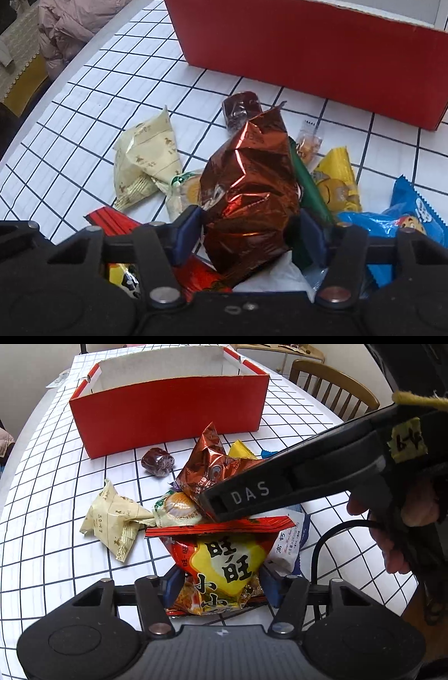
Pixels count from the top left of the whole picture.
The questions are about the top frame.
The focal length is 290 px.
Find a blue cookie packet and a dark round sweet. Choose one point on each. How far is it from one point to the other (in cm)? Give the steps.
Blue cookie packet: at (405, 218), depth ≈ 15.4 cm
Dark round sweet: at (241, 108), depth ≈ 24.7 cm
Difference across the image ≈ 12.7 cm
Depth difference = 24.7 - 15.4 = 9.3 cm
Distance = √(difference across the image² + depth difference²) = √(12.7² + 9.3²) = 15.7 cm
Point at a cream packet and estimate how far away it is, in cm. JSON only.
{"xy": [145, 160], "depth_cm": 22.5}
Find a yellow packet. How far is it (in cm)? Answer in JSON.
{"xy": [335, 179], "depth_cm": 18.4}
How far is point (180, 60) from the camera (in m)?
0.34
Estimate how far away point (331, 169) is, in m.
0.19
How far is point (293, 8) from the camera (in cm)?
19.9
